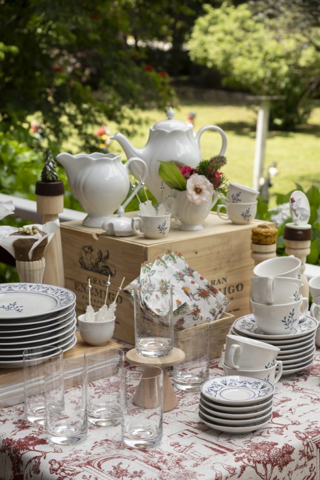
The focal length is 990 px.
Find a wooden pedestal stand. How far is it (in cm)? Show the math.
Pixel: (49, 215)
Opposite edges: (49, 182), (56, 284)
Span in pixels = √((56 − 49)² + (284 − 182)²) = 102 px
Actual span ≈ 19.1 cm
Depth = focal length × actual span ÷ span in pixels = 990 × 19.1 ÷ 102 = 185.4 cm
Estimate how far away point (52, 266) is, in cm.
185.3
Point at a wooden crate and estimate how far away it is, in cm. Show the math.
Pixel: (133, 251)
Opposite edges: (64, 266), (251, 258)
Span in pixels = √((251 − 64)² + (266 − 258)²) = 187 px
Actual span ≈ 36.1 cm
Depth = focal length × actual span ÷ span in pixels = 990 × 36.1 ÷ 187 = 191.1 cm
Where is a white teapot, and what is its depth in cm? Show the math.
Pixel: (167, 148)
Opposite edges: (133, 165), (220, 128)
Span in pixels = √((220 − 133)² + (165 − 128)²) = 95 px
Actual span ≈ 18.8 cm
Depth = focal length × actual span ÷ span in pixels = 990 × 18.8 ÷ 95 = 195.9 cm
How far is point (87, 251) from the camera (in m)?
1.918
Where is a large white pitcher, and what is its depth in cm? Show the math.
Pixel: (100, 182)
Opposite edges: (59, 153), (127, 201)
Span in pixels = √((127 − 59)² + (201 − 153)²) = 83 px
Actual span ≈ 15.9 cm
Depth = focal length × actual span ÷ span in pixels = 990 × 15.9 ÷ 83 = 189.7 cm
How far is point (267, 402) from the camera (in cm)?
151.6
